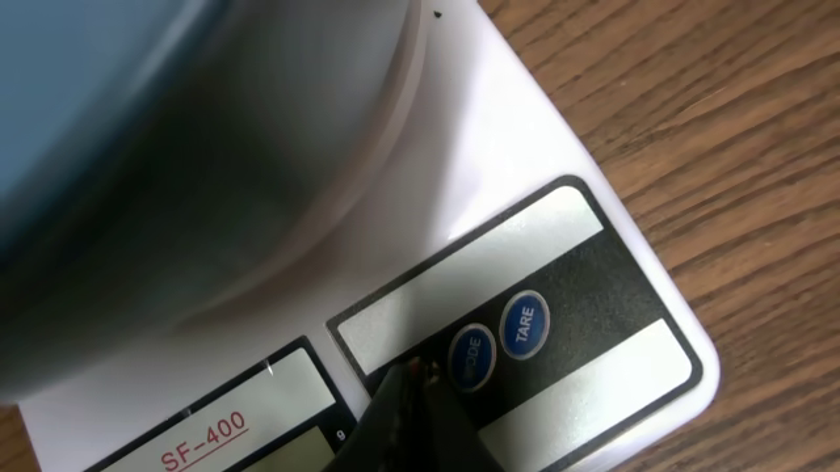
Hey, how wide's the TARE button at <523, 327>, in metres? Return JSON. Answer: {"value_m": 0.011}
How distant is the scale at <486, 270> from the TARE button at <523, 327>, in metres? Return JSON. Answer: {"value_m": 0.015}
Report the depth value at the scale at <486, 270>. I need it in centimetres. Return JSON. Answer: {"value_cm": 9.8}
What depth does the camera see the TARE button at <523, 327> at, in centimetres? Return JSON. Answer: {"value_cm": 9.7}
